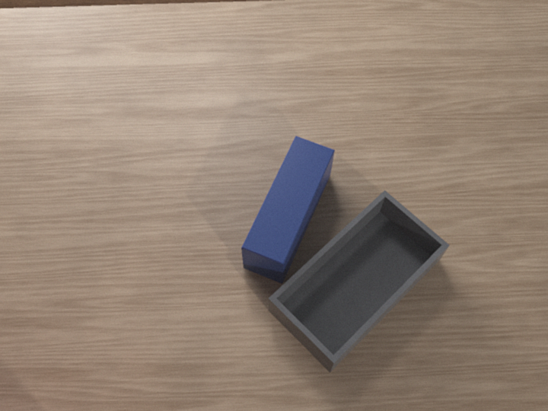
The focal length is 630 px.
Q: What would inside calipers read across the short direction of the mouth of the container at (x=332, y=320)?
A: 6 cm
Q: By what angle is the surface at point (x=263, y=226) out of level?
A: 0 degrees
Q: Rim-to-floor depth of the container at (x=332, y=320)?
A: 3 cm
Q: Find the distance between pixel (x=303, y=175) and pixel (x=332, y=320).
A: 12 cm
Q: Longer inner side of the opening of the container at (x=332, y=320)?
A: 13 cm
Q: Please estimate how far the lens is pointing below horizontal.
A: 64 degrees
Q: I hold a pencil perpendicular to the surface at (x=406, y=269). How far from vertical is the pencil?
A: 0 degrees
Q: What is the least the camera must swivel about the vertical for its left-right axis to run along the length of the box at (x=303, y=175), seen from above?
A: 67 degrees
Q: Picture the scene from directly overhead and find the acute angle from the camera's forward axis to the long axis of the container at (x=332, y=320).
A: 45 degrees
